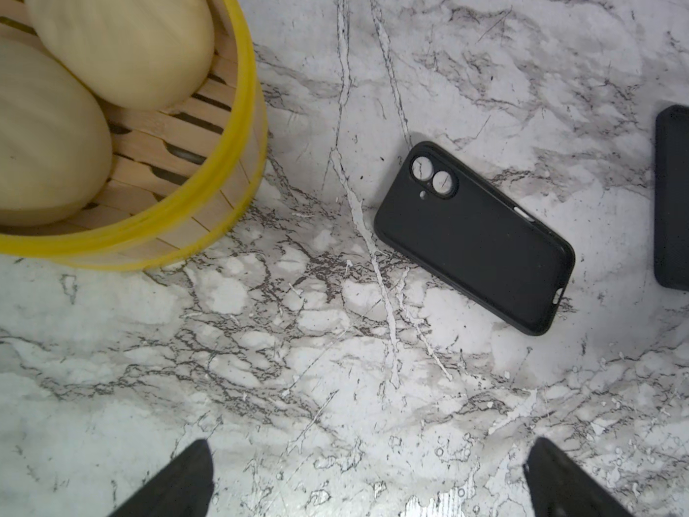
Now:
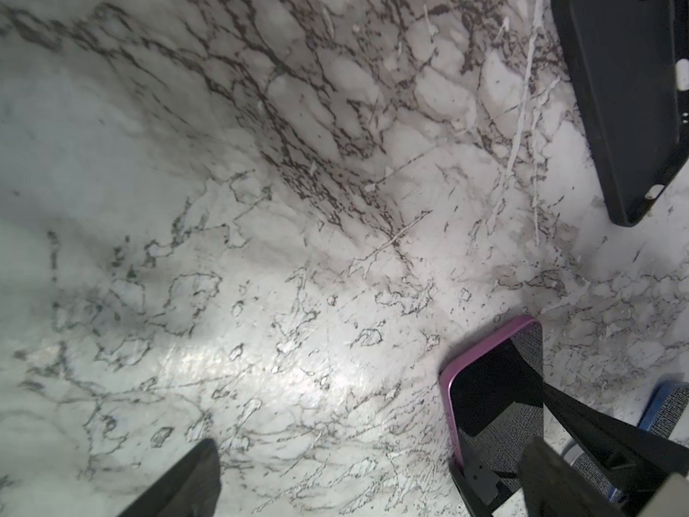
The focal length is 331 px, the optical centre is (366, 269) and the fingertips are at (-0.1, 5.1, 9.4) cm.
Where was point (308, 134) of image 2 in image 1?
[237, 379]
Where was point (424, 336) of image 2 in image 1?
[369, 485]
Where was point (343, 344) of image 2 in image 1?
[297, 508]
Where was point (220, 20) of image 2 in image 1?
[180, 346]
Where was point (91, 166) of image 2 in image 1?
[128, 440]
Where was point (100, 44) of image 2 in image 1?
[128, 382]
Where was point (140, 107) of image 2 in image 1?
[148, 402]
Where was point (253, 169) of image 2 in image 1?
[209, 410]
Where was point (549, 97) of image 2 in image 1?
[406, 282]
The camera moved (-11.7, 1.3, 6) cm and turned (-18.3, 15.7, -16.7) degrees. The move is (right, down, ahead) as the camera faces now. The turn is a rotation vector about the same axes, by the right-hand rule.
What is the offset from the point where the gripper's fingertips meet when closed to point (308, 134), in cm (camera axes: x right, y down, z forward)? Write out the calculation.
Match in image 1: (237, 379)
Lens distortion: small
Without the rotation = (237, 379) rotated by (18.3, -15.7, 16.7) degrees = (110, 218)
Parallax in x = 110 - 308 = -198 px
Pixels from centre = 110 - 366 = -256 px
Depth = (focal length * move right - pixels from centre * move ahead) / parallax = (331 * (-11.7) - (-256) * 6) / (-198) = (-3872.7 - (-1536)) / (-198) = -2336.7 / (-198) = 11.8 cm
Right of the camera ~ -2.1 cm
Down from the camera ~ -4.5 cm
From the fingertips = (right, down, depth) - fingertips = (-2.1, -4.5, 11.8) - (-0.1, 5.1, 9.4) = (-2.0, -9.6, 2.4) cm
Between the fingers? no
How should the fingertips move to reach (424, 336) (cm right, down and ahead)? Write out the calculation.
Match in image 1: (369, 485)
Lens distortion: small
Without the rotation = (369, 485) rotated by (18.3, -15.7, 16.7) degrees = (239, 345)
Parallax in x = 239 - 424 = -185 px
Pixels from centre = 239 - 366 = -127 px
Depth = (focal length * move right - pixels from centre * move ahead) / parallax = (331 * (-11.7) - (-127) * 6) / (-185) = (-3872.7 - (-762)) / (-185) = -3110.7 / (-185) = 16.8 cm
Right of the camera ~ 2.9 cm
Down from the camera ~ 3.2 cm
From the fingertips = (right, down, depth) - fingertips = (2.9, 3.2, 16.8) - (-0.1, 5.1, 9.4) = (3.0, -1.9, 7.4) cm
Between the fingers? no
